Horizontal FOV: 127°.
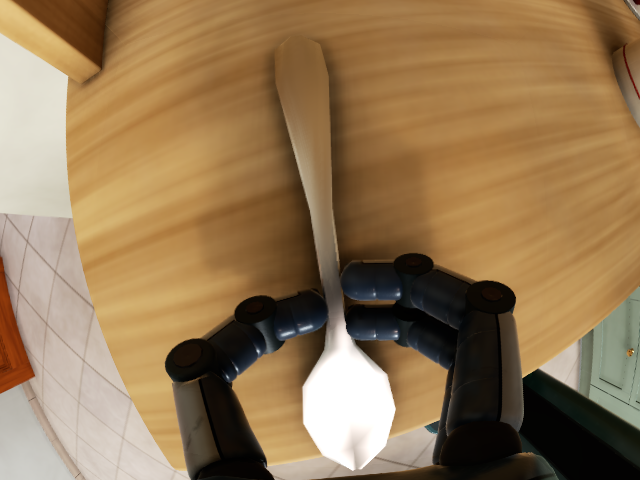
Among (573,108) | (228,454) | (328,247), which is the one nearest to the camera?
(228,454)

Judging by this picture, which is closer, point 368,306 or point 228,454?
point 228,454

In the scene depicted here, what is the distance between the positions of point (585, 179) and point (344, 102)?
15.8 cm

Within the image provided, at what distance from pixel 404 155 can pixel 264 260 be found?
0.259ft

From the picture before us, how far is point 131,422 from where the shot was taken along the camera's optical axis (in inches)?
40.18

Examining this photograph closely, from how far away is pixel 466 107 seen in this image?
0.124 meters

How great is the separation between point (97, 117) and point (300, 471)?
4.754 feet

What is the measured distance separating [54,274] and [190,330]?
1560 millimetres

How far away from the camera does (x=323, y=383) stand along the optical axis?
0.109 meters

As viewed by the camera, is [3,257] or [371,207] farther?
[3,257]

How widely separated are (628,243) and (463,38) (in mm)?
188

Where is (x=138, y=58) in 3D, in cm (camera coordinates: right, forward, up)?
(-10.7, 12.3, 10.7)

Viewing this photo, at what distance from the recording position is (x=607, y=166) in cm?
12.5

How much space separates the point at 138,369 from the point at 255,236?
10.1 centimetres

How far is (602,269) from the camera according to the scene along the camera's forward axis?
0.125 m

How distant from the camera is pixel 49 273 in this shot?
1.012 meters

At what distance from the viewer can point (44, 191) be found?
0.593 meters

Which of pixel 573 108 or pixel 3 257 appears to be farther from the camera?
pixel 3 257

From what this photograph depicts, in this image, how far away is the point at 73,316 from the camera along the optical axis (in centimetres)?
101.4

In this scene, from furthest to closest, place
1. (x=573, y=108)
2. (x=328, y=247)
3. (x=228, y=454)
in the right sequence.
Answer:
(x=573, y=108) > (x=328, y=247) > (x=228, y=454)

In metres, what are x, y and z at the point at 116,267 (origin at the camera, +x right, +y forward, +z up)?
(-0.106, 0.124, -0.014)

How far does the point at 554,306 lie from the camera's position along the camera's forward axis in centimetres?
12.5

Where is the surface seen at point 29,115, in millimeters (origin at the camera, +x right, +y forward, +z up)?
(-558, 313, 239)
